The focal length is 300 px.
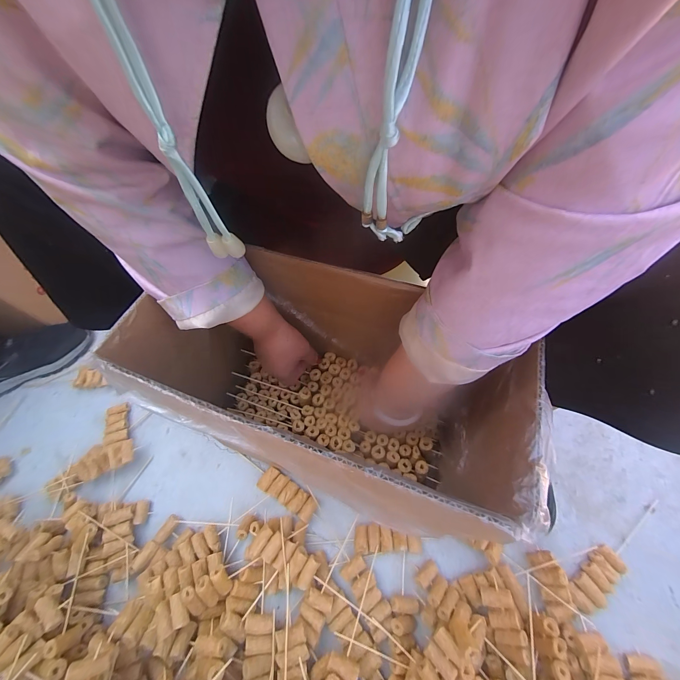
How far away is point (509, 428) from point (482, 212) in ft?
0.61

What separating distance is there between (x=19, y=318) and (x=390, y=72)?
846 mm

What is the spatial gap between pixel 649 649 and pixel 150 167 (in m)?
0.80

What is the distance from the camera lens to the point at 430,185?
0.16 metres

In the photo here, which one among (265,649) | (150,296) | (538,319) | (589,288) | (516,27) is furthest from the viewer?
(265,649)

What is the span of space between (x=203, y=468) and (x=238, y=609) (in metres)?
0.22

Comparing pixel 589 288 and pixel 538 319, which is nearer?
pixel 589 288

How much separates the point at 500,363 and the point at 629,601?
0.49 m

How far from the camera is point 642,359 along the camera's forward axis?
0.27 metres

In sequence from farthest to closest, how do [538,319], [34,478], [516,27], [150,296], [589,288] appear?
[34,478]
[150,296]
[538,319]
[589,288]
[516,27]

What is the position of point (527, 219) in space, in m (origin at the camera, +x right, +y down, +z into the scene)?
(0.099, -0.064, 0.157)

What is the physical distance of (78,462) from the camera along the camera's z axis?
0.52m

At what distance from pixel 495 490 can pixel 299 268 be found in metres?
0.29

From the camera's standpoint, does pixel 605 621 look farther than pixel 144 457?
No

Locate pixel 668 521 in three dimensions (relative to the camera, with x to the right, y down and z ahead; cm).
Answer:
(52.1, 28.8, 47.1)

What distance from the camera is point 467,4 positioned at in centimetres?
10.1

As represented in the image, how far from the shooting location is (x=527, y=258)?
165 millimetres

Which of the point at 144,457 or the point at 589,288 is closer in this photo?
the point at 589,288

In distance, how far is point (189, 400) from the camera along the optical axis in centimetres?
24.7

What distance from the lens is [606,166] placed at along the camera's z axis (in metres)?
0.13

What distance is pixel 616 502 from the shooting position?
0.49 m

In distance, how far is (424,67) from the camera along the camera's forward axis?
4.63 inches

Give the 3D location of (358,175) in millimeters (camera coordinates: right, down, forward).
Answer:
(10, -89, 160)
